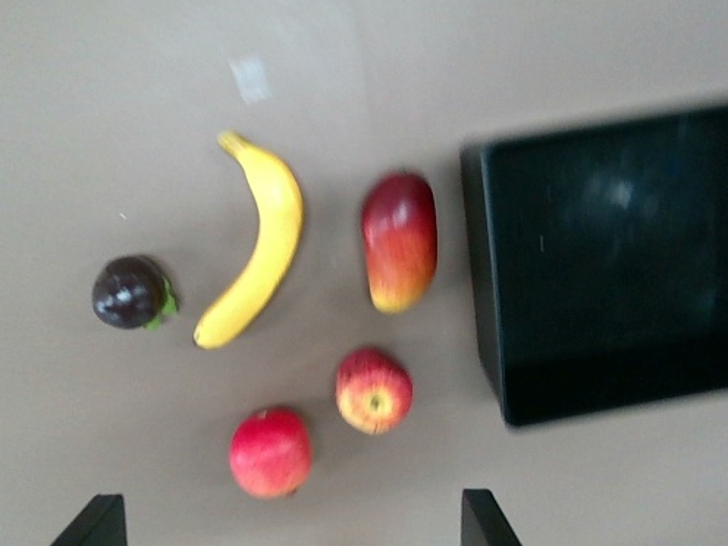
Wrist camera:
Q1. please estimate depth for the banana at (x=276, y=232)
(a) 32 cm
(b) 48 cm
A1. (b) 48 cm

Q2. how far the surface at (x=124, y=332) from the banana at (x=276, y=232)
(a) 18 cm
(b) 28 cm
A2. (a) 18 cm

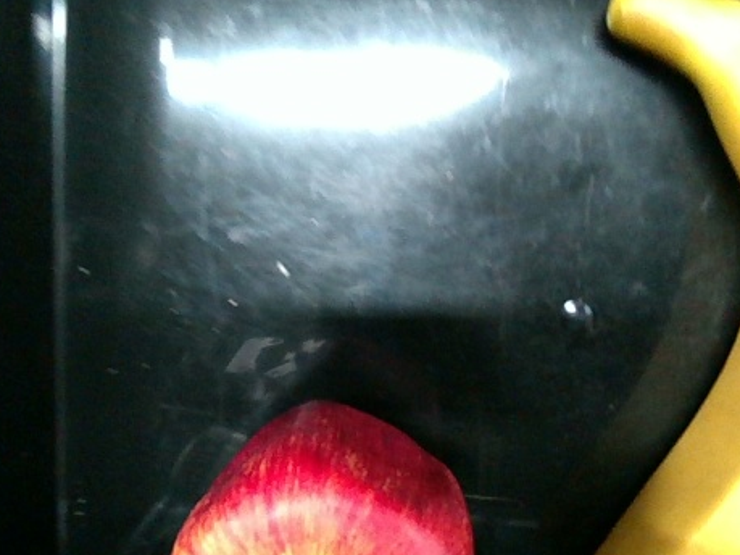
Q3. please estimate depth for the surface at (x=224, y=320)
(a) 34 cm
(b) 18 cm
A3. (b) 18 cm

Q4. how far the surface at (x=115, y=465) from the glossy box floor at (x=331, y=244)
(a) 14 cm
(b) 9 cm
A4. (b) 9 cm

